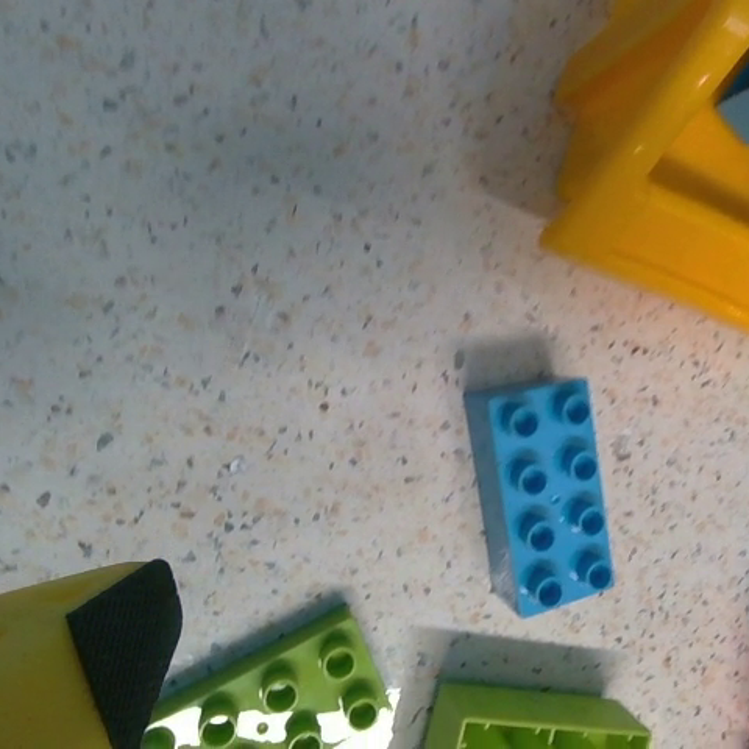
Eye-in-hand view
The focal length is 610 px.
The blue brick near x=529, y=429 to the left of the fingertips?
no

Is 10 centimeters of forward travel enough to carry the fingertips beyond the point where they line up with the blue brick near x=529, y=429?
yes

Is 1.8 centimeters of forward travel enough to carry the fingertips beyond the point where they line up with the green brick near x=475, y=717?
no

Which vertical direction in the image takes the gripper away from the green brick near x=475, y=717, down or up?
up

